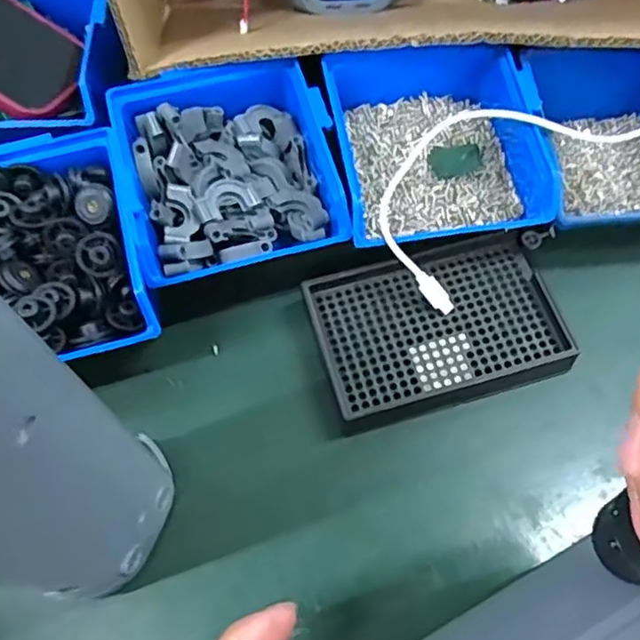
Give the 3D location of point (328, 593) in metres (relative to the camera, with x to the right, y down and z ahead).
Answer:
(0.004, 0.135, 0.313)

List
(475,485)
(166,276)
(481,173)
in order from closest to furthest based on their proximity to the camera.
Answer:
(475,485), (166,276), (481,173)

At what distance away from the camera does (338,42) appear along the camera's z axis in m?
0.388

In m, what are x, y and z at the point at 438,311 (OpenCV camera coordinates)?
(0.068, -0.005, 0.368)

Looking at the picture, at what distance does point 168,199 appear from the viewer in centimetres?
39.2

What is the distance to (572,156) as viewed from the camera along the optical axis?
16.60 inches

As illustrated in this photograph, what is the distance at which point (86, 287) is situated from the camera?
36.4cm

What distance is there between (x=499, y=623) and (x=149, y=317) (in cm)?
22.0

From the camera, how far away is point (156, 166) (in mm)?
391

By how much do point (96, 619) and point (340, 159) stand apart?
0.881 ft

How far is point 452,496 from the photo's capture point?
13.00 inches

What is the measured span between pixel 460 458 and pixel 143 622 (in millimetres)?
179

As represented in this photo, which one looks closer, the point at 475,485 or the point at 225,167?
the point at 475,485

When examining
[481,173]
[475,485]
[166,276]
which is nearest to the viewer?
[475,485]

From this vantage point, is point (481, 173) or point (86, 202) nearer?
point (86, 202)

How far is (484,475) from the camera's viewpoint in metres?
0.332

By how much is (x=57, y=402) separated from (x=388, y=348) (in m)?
0.187

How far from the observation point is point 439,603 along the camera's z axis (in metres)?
0.303

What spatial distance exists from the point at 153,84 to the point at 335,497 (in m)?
0.267

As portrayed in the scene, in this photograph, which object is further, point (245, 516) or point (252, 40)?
point (252, 40)

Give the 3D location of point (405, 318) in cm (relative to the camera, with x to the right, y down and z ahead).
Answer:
(5.0, -0.1, 37.1)

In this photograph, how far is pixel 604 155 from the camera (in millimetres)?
422

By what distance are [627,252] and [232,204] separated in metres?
0.250
